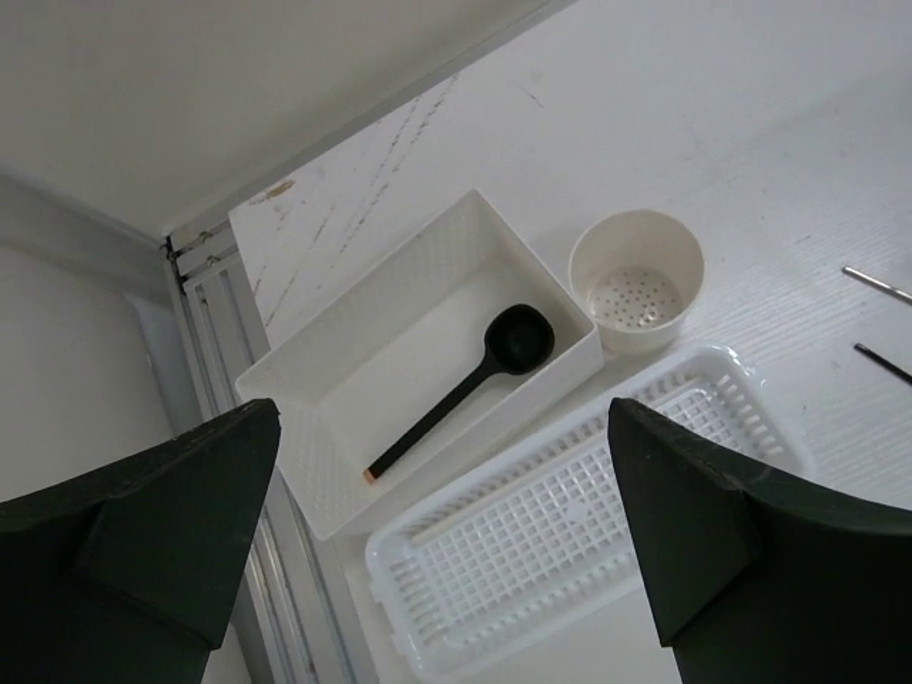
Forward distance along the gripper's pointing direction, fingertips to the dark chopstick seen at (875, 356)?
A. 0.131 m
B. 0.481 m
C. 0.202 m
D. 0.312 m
A
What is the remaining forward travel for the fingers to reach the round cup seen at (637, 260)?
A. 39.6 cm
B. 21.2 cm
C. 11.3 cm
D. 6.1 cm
B
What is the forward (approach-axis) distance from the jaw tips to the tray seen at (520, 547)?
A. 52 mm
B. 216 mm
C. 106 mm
A
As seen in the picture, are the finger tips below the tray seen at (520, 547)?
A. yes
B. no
B
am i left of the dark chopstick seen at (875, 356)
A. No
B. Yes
B
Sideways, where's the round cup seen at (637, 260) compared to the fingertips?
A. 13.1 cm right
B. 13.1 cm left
A
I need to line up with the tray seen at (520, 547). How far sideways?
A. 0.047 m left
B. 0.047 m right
B
